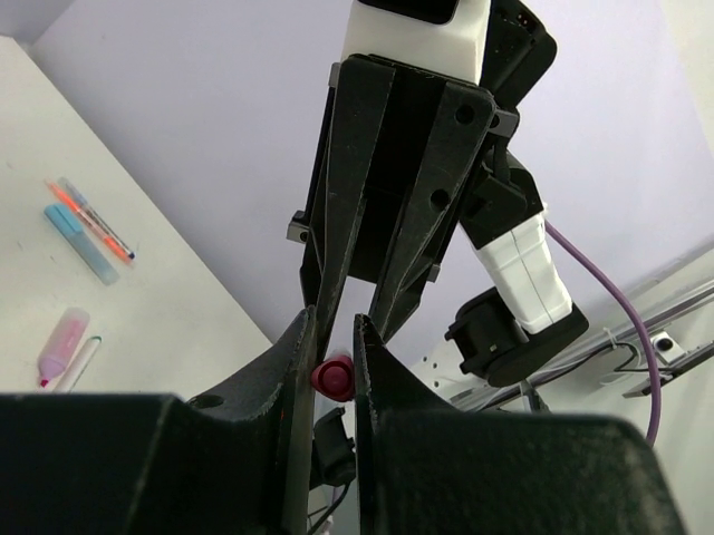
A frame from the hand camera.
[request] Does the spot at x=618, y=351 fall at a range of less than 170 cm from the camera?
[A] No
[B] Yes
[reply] B
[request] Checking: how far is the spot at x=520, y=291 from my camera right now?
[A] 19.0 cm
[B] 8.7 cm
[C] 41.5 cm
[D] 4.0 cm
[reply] C
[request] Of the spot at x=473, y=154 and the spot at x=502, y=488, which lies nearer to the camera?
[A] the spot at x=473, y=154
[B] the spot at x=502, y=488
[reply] B
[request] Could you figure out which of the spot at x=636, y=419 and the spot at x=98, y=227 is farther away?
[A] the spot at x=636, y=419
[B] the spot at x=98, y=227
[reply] A
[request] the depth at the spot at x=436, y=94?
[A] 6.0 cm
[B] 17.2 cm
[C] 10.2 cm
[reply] B
